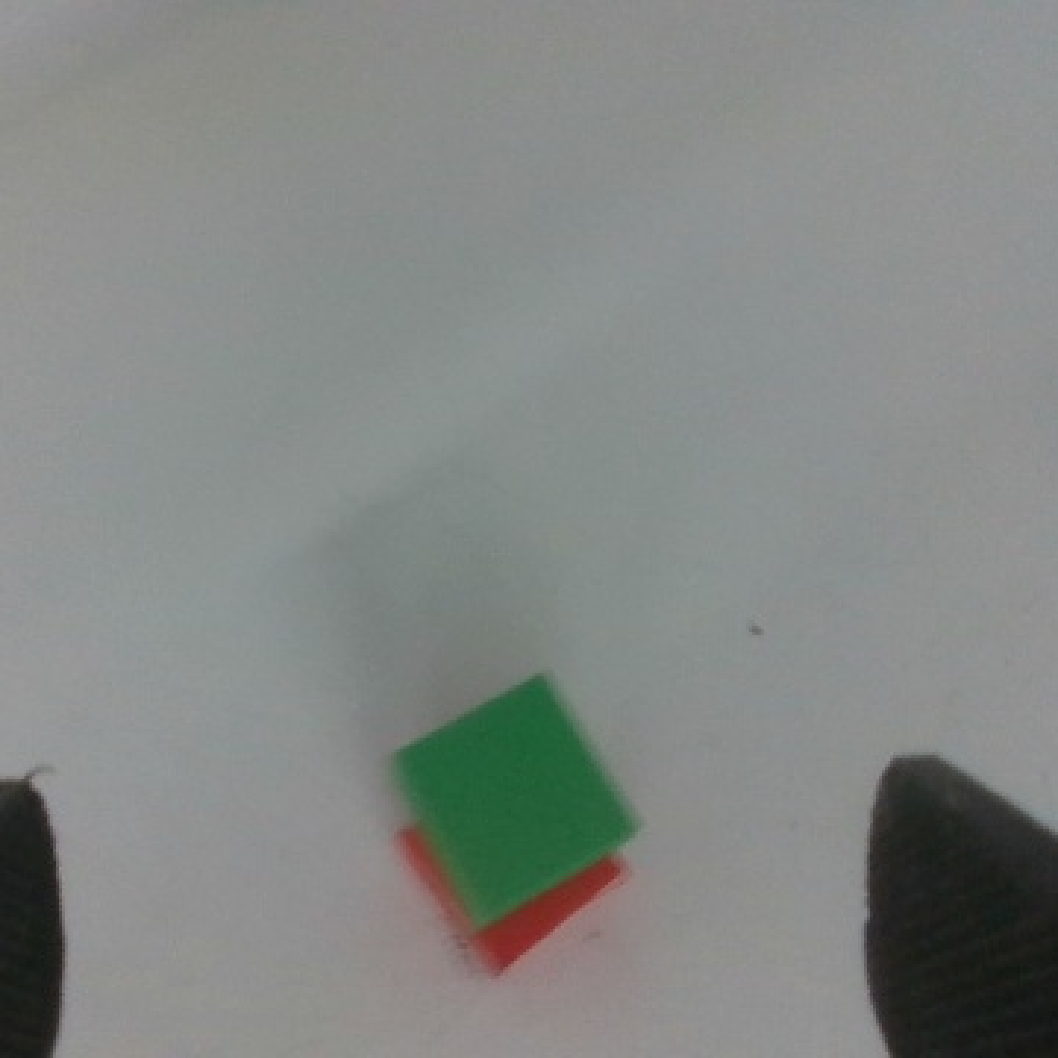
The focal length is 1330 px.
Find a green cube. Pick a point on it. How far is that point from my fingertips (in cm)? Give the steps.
Where the fingertips would meet: at (473, 855), depth ≈ 11.9 cm
Green cube: at (512, 794), depth ≈ 35.7 cm
Ahead = object depth − fingertip depth = 35.7 − 11.9 = 23.8 cm
Right of the fingertips ≈ 1.8 cm
Down from the fingertips ≈ 4.1 cm
Straight-line distance = √(ahead² + right² + down²) = √(23.8² + 1.8² + 4.1²) = 24.2 cm
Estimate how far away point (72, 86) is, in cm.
56.3
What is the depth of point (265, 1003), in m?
0.44
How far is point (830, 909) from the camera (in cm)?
44.6
